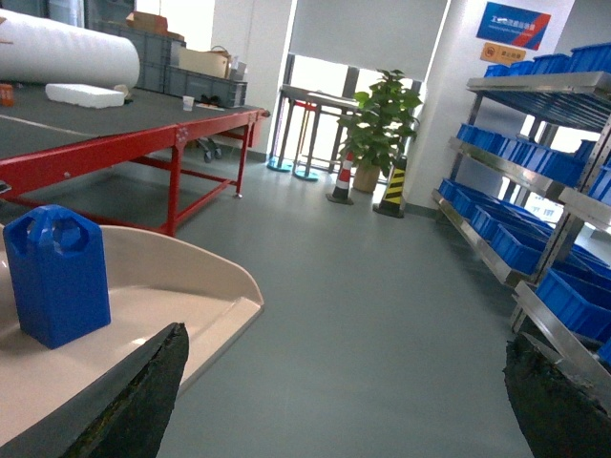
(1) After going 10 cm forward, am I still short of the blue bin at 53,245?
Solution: Yes.
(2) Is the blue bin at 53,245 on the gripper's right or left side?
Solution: left
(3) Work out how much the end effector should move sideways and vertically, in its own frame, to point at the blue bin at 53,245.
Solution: 18.6 cm to the left, 6.5 cm down.
